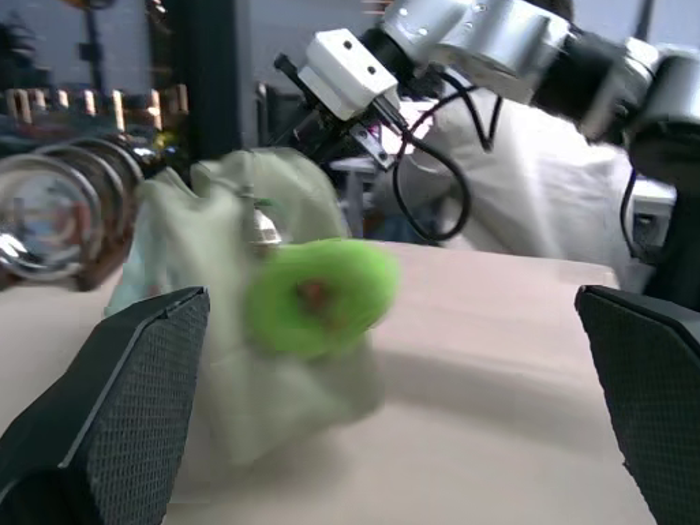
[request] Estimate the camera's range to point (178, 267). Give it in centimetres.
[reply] 26.9
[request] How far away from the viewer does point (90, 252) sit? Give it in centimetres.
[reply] 60.6
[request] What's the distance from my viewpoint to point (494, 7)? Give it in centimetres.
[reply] 35.0
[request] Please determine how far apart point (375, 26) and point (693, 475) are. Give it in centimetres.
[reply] 35.2
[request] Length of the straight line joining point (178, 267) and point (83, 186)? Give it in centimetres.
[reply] 39.0
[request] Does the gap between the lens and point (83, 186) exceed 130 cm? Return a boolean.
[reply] false
